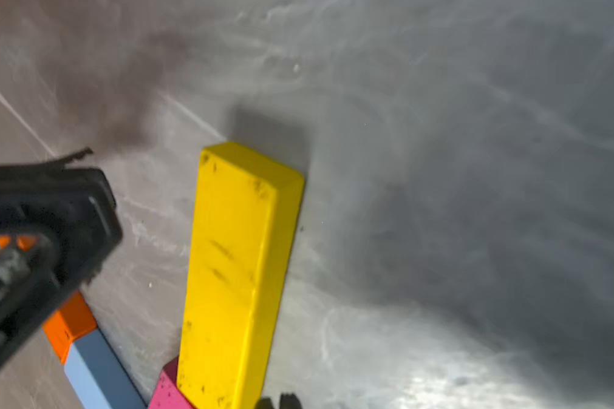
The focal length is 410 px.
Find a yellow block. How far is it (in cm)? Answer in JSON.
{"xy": [249, 189], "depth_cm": 11.1}
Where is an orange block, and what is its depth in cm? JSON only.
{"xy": [71, 323], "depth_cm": 21.2}
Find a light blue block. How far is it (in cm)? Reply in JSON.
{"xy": [104, 386], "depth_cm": 20.1}
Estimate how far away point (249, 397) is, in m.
0.139
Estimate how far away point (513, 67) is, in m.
0.081
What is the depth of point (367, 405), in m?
0.120
